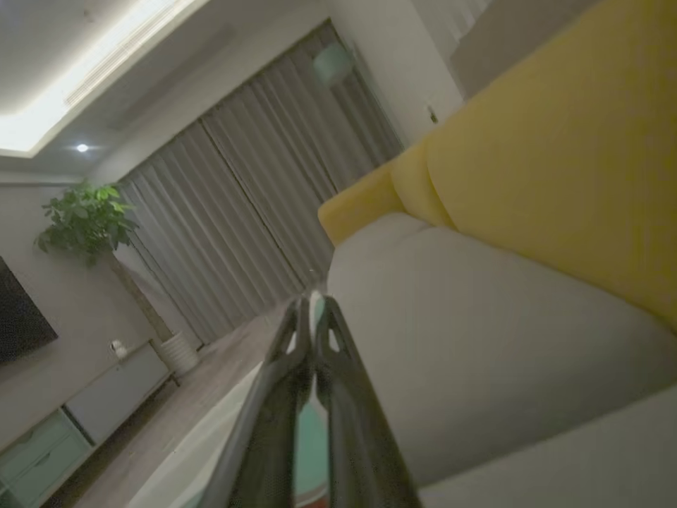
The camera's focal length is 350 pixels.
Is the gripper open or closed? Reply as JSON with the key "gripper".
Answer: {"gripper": "closed"}
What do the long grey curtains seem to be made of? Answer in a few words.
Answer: Woven fabric
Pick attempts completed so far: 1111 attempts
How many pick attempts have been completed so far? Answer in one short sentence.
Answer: So far, 1111 pick attempts have been completed.
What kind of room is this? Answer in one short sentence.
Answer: It looks like a living room.
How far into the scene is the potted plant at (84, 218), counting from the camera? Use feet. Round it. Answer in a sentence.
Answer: The z-distance from the camera to the potted plant at (84, 218) is 9 ft.
